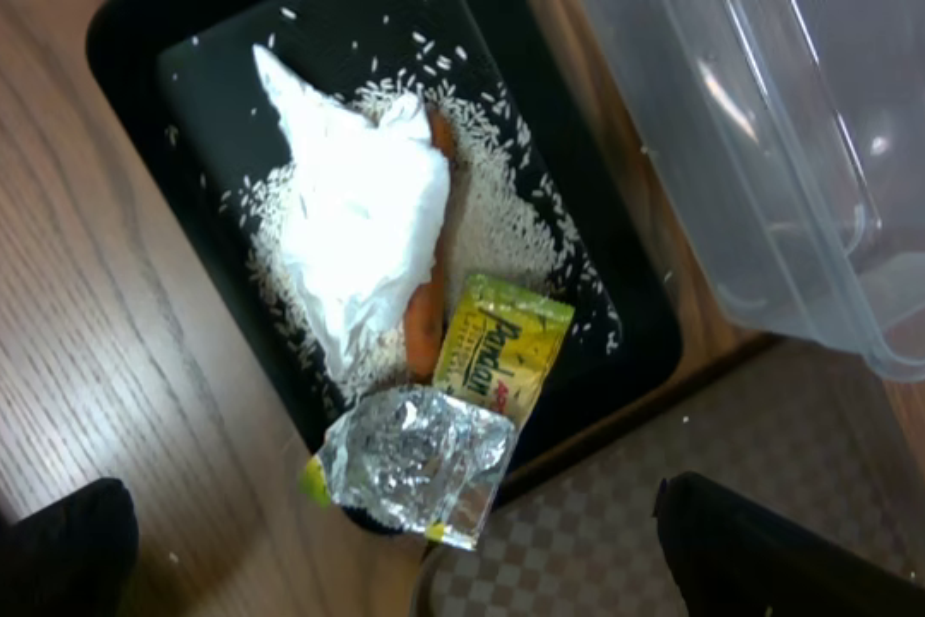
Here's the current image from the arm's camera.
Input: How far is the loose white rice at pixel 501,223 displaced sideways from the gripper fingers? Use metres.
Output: 0.057 metres to the right
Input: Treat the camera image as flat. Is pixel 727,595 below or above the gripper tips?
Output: below
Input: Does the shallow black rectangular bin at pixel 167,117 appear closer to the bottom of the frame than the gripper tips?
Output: no
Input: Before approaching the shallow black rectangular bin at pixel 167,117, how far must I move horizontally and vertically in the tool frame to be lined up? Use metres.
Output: 0.110 metres to the left, 0.037 metres up
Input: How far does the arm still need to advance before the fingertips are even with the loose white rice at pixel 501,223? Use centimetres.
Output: 21.3 centimetres
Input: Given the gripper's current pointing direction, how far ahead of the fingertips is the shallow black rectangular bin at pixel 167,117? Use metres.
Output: 0.214 metres
